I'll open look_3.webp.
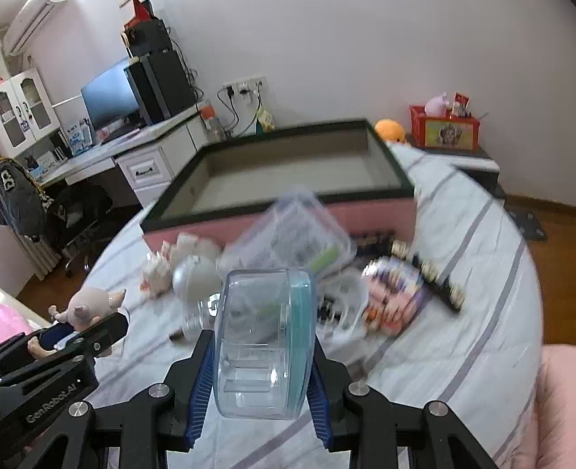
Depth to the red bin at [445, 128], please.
About 1063 mm
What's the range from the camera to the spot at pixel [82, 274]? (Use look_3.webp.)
About 1586 mm
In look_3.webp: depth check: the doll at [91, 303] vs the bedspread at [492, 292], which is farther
The bedspread
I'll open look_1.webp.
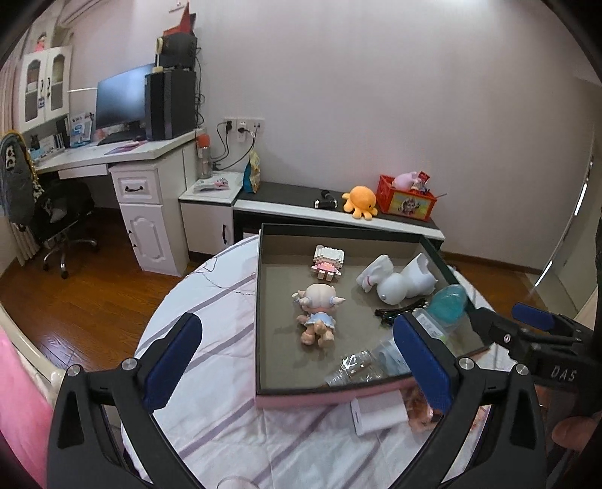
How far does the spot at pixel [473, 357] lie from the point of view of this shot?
About 192 mm
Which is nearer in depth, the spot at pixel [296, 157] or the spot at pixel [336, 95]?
The spot at pixel [336, 95]
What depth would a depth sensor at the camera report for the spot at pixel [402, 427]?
About 166 mm
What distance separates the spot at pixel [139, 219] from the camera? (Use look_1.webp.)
About 967 mm
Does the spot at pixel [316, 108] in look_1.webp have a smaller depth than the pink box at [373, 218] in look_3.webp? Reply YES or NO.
NO
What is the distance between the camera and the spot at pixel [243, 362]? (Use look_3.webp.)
About 90 mm
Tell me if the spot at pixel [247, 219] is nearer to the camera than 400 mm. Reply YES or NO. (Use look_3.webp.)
YES
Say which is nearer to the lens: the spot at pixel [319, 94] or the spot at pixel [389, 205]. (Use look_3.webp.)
The spot at pixel [389, 205]
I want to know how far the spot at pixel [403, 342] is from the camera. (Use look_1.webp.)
About 95 mm
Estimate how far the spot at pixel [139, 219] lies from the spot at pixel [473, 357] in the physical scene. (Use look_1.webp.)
About 1287 mm
